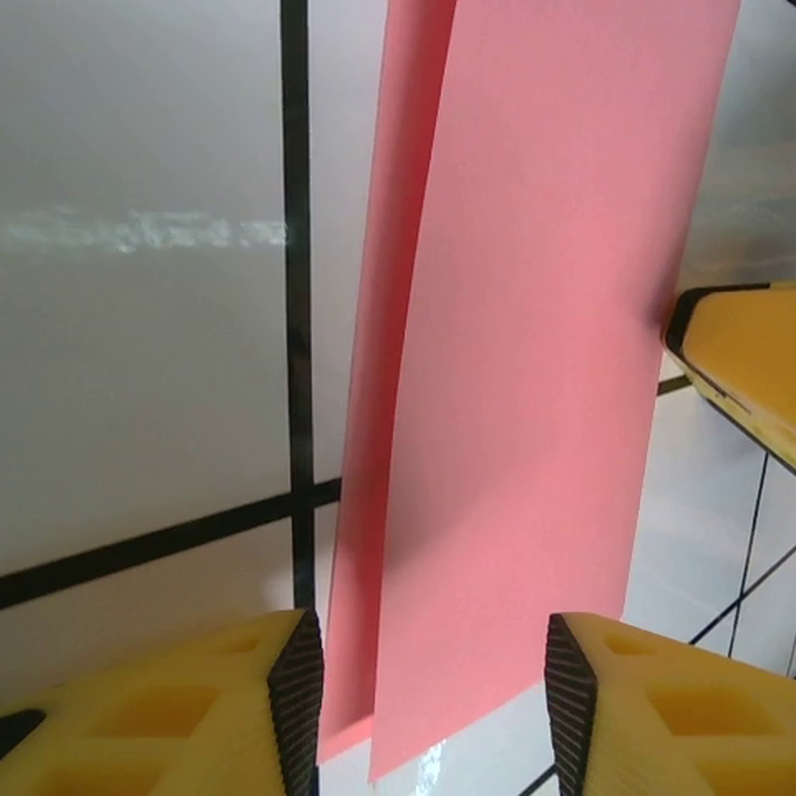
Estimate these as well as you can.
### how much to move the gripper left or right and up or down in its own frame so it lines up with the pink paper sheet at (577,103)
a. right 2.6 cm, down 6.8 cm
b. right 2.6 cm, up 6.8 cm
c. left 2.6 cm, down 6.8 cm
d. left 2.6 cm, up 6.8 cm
b

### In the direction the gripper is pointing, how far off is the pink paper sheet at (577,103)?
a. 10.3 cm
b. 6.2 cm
b

